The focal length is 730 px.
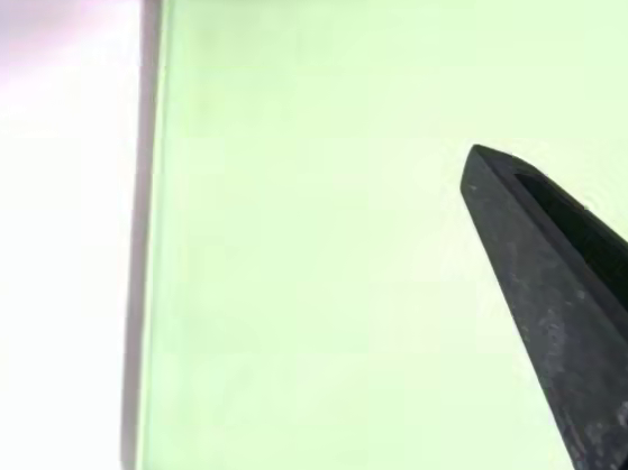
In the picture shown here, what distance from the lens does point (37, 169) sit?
0.28 metres

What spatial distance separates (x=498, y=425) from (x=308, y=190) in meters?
0.13

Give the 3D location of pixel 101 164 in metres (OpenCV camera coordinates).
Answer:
(-0.086, -0.028, 0.283)

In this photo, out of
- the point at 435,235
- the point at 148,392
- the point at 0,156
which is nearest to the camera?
the point at 0,156

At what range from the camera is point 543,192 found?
0.12 m

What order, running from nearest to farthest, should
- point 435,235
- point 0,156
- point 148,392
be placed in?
1. point 0,156
2. point 148,392
3. point 435,235

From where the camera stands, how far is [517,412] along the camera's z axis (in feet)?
1.10

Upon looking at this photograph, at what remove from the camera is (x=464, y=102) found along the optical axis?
314mm

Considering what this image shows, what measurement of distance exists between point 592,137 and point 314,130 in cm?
11.6

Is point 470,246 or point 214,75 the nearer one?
point 214,75

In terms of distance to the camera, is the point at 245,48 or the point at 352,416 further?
the point at 352,416

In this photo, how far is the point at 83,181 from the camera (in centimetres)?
28.2

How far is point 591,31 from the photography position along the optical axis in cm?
32.3

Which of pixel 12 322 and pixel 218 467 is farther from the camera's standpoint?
pixel 218 467

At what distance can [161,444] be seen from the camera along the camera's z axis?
30.1 cm

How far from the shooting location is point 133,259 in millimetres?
290

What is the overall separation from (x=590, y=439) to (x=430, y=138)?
0.22 metres

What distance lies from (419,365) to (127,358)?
0.12 meters

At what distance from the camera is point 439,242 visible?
318 mm

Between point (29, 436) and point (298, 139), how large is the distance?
166 mm

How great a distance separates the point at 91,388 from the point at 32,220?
7.4cm

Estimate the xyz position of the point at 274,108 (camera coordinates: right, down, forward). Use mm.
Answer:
(-17, -52, 296)

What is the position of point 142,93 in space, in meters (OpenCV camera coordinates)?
(-0.069, -0.057, 0.283)
